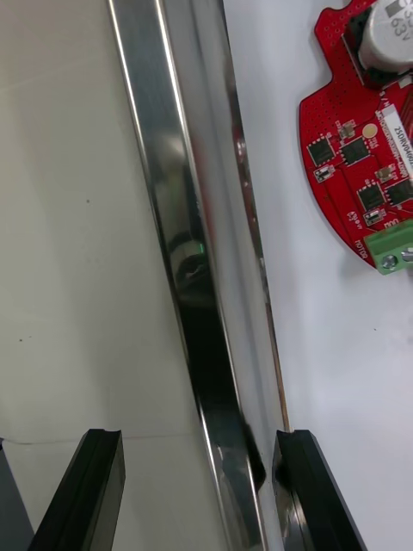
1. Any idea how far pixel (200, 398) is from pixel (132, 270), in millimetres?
Straight line: 47 millimetres.
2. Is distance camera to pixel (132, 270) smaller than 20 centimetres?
yes
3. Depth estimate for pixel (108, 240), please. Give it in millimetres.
Pixel (108, 240) sits about 111 millimetres away.
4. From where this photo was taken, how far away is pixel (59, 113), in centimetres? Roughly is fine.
That's 10 centimetres.
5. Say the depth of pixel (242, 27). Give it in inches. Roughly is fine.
The camera is 4 inches from pixel (242, 27).
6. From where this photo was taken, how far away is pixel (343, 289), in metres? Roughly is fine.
Roughly 0.11 metres from the viewpoint.
